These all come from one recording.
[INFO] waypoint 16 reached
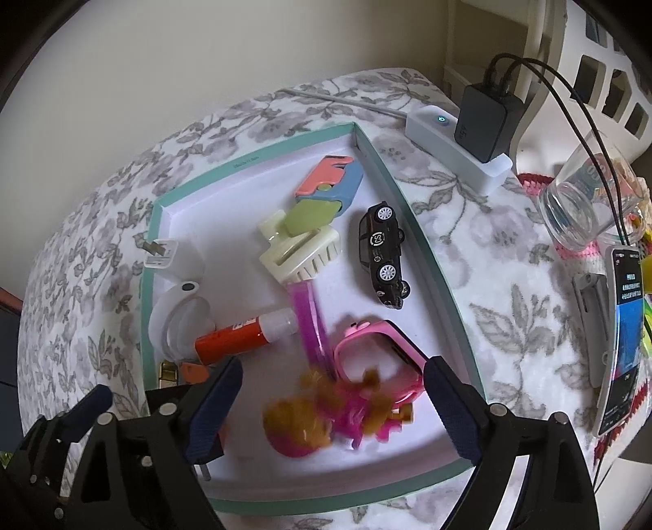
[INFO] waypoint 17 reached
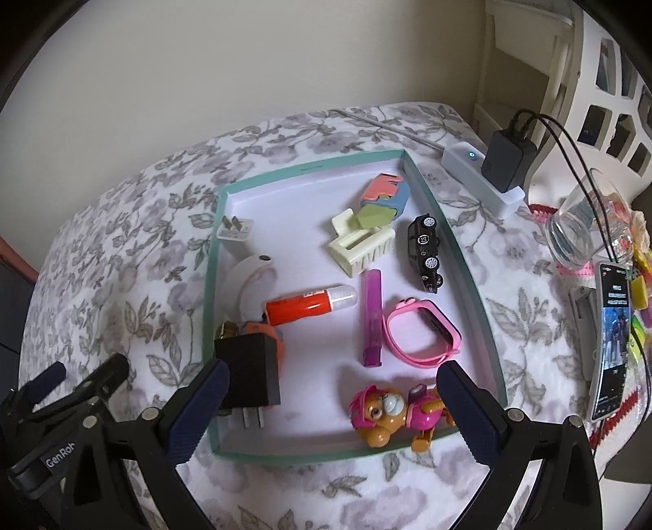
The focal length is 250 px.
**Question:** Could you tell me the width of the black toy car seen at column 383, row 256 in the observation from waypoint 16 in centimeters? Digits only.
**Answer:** 2.8

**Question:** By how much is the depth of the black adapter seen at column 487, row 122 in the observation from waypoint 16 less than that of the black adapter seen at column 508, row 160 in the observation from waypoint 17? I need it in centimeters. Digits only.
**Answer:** 4.9

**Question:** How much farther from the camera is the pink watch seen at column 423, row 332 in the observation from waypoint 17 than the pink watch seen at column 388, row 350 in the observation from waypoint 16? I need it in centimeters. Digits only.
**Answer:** 3.9

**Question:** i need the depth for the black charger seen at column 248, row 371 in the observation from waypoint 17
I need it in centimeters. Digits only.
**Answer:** 15.5

